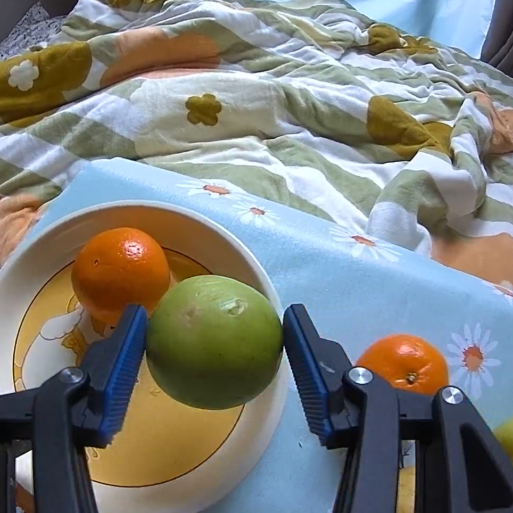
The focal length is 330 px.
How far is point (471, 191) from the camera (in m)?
0.366
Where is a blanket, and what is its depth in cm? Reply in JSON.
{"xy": [305, 104], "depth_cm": 54.4}
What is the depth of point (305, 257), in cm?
22.0
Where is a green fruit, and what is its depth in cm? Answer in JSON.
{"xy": [213, 332], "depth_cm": 10.0}
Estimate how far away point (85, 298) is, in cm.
17.1
